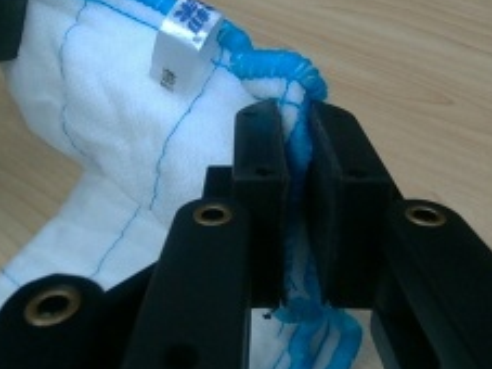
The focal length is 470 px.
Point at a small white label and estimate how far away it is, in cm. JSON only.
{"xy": [185, 44], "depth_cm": 9.9}
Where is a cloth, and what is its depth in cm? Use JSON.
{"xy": [144, 133], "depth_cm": 13.3}
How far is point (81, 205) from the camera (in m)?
0.226
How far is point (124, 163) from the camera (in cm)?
14.1
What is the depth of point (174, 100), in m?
0.113
